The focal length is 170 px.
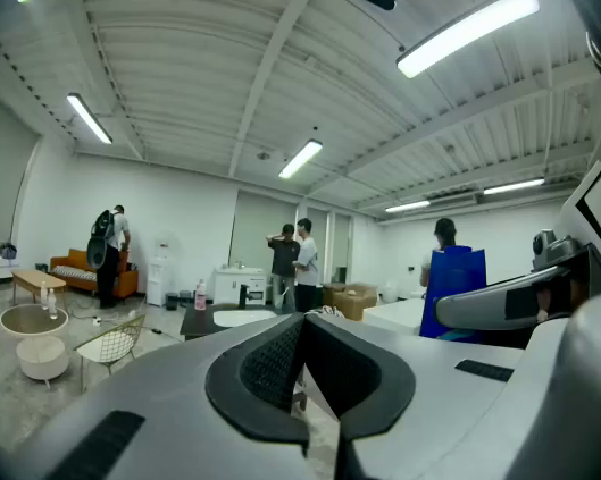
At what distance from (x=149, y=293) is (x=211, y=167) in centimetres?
270.6

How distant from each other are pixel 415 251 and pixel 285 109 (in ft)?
16.317

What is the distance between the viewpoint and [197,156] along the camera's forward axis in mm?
2787

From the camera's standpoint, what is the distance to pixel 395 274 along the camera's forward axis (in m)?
5.077

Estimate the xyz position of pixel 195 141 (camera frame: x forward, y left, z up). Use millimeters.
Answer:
(2332, 1750, 1638)

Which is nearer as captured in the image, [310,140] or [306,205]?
[310,140]

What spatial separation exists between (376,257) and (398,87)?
4957mm

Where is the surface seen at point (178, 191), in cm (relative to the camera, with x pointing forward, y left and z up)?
(298.2, 248.9, 97.8)

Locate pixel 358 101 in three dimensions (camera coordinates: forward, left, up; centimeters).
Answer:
(151.0, -64.7, 152.7)

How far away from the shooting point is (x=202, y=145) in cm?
246.9

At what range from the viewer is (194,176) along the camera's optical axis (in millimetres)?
3136

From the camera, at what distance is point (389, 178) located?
10.581 ft

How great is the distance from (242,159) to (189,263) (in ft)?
7.560

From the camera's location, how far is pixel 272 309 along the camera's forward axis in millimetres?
1316

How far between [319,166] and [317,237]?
6.658ft

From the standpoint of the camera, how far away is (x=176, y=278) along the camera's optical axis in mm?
2909

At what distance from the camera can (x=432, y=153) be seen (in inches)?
84.95

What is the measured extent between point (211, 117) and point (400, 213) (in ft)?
17.740

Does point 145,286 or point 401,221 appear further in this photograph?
point 401,221

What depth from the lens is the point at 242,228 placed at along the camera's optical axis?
365.5cm

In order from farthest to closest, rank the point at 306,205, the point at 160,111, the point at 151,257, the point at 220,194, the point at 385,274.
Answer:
the point at 385,274, the point at 306,205, the point at 220,194, the point at 151,257, the point at 160,111

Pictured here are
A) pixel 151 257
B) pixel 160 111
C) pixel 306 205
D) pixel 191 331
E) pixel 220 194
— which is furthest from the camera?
pixel 306 205

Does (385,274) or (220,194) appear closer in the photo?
(220,194)
